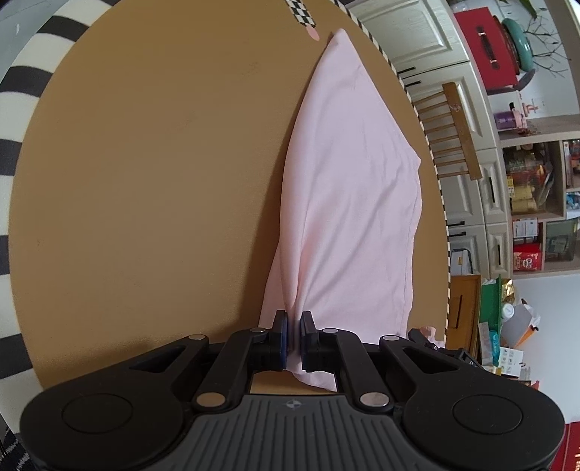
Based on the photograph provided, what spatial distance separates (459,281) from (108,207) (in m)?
1.313

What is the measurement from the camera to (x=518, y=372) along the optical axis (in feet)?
2.366

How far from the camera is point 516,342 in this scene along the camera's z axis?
0.801 m

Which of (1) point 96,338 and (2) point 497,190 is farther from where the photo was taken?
(2) point 497,190

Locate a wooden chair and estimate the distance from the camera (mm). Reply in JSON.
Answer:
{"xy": [450, 137], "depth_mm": 1042}

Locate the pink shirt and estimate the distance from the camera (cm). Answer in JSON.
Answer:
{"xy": [351, 200], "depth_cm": 24.2}

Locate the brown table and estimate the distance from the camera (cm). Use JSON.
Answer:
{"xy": [160, 178], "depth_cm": 13.6}

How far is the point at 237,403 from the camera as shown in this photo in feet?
0.195

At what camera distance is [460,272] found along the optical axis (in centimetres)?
116.5

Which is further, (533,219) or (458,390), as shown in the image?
(533,219)

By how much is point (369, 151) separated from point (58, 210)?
0.281 meters

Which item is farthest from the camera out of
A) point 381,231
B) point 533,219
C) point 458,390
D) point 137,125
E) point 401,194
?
point 533,219

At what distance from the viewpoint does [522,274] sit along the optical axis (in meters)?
1.248

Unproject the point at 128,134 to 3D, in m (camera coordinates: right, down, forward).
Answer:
(-0.084, -0.054, 0.122)

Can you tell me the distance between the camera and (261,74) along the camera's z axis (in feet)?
0.666

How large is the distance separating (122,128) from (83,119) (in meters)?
0.023

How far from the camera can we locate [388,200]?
302 mm

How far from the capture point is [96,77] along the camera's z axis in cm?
10.6

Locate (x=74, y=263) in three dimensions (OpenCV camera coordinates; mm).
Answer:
(-96, 11, 98)

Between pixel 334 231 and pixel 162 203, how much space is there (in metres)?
0.128
